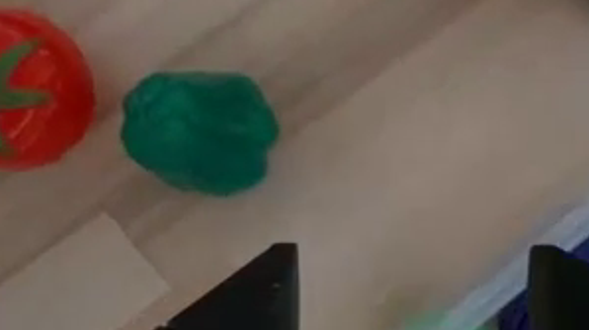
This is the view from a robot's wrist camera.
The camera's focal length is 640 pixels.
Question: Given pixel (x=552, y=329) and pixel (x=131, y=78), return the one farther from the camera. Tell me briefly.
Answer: I'd go with pixel (x=131, y=78).

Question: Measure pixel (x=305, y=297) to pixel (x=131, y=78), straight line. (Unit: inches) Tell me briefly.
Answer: I'd say 4.5 in.

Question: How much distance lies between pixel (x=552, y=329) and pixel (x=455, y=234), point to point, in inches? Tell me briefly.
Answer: Looks like 7.2 in.

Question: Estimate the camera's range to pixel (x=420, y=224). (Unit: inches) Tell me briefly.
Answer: The camera is 10.6 in from pixel (x=420, y=224).

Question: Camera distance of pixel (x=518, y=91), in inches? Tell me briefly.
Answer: Pixel (x=518, y=91) sits about 10.5 in away.

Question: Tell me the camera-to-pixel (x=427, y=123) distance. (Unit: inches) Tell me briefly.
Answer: Looks like 10.5 in.

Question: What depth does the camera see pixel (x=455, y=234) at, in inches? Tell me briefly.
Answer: Roughly 10.7 in from the viewpoint.

